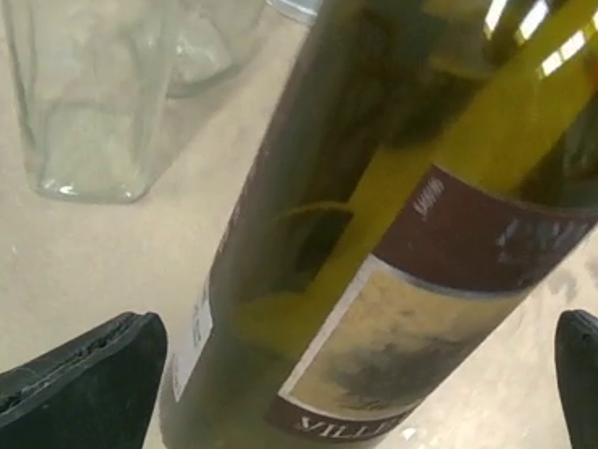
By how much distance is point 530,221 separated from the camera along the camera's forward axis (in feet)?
0.40

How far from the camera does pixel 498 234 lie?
122mm

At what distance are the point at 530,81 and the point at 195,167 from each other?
0.28 metres

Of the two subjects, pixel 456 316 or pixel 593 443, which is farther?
pixel 456 316

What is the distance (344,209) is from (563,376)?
57 millimetres

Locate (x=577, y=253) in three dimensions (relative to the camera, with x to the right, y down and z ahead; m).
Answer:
(0.174, 0.018, 0.416)

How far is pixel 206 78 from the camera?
390 mm

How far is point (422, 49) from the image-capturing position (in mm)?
111

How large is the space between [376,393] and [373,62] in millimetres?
80

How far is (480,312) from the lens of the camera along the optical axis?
14.0 cm

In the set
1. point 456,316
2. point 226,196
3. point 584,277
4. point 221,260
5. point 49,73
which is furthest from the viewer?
point 584,277

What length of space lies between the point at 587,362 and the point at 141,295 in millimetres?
249

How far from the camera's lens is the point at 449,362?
15.7 cm

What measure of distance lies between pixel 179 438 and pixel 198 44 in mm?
249

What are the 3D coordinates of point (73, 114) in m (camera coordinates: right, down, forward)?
(-0.088, -0.044, 0.291)

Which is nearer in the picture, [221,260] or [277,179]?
[277,179]

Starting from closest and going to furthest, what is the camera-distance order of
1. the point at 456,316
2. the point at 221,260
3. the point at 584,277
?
the point at 456,316, the point at 221,260, the point at 584,277

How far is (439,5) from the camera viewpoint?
10.8cm

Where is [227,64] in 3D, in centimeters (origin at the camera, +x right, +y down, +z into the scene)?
(-3.8, -9.0, 39.8)

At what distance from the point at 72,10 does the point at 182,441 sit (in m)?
0.14

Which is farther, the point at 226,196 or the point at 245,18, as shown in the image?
the point at 245,18

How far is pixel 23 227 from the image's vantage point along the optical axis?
336 millimetres

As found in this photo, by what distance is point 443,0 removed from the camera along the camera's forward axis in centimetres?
10.8
